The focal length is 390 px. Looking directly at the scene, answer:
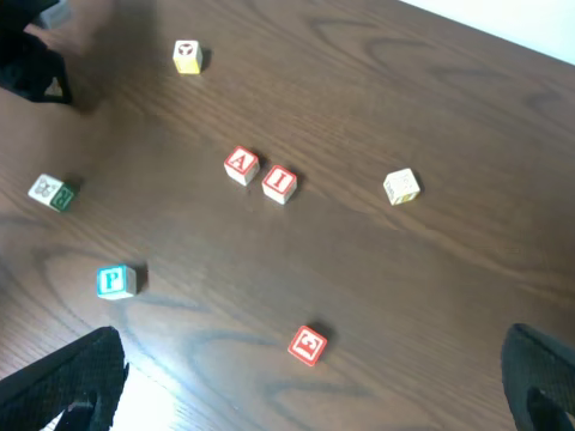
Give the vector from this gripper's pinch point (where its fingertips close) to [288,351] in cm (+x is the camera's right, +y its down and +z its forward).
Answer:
(-0.3, 11.3, 32.6)

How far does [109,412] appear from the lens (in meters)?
0.094

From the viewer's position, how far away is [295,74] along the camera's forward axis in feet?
1.785

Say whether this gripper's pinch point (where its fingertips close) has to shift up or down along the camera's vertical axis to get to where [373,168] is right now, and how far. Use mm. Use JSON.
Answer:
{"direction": "up", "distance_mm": 95}

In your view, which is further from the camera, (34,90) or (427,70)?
(427,70)

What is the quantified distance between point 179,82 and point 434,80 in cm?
35.7

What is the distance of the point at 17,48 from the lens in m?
0.441

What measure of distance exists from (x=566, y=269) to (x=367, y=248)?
0.774ft

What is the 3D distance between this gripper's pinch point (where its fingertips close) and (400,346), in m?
0.361

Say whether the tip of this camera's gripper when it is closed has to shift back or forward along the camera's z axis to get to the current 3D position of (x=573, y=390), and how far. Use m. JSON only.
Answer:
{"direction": "back", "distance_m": 0.030}

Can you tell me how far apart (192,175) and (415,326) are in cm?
32.2

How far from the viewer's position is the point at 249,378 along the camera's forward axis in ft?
1.357

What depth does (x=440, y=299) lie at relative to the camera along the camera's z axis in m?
0.433

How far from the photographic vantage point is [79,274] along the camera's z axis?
1.505 feet

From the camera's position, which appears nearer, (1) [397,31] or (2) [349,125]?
(2) [349,125]

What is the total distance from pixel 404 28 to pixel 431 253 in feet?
1.136

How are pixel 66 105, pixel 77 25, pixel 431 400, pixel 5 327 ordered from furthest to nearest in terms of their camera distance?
pixel 77 25, pixel 66 105, pixel 5 327, pixel 431 400

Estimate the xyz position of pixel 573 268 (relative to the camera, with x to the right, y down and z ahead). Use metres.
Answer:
(0.337, 0.063, 0.438)

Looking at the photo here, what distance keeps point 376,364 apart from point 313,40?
17.65 inches

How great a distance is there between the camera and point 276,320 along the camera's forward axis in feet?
1.421

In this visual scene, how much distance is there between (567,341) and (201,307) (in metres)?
0.408

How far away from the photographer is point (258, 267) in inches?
17.87

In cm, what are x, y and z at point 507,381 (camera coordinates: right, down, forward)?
(5.2, 3.9, 8.9)

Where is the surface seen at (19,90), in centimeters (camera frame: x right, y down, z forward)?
(-29.8, -14.0, 44.4)

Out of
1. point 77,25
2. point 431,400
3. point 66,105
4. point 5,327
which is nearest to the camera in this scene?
point 431,400

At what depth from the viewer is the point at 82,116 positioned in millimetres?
531

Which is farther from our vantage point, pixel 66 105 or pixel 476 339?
pixel 66 105
